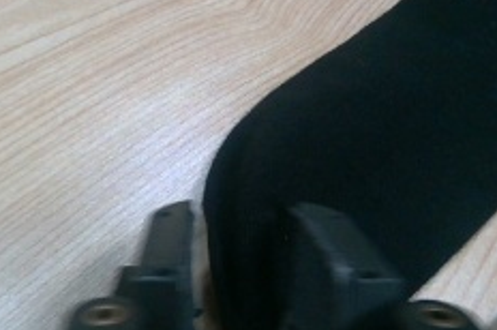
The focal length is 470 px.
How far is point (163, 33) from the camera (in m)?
0.161
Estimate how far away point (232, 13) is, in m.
0.170
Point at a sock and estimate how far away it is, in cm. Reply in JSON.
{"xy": [403, 133], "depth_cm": 14.5}
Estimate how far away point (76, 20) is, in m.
0.158
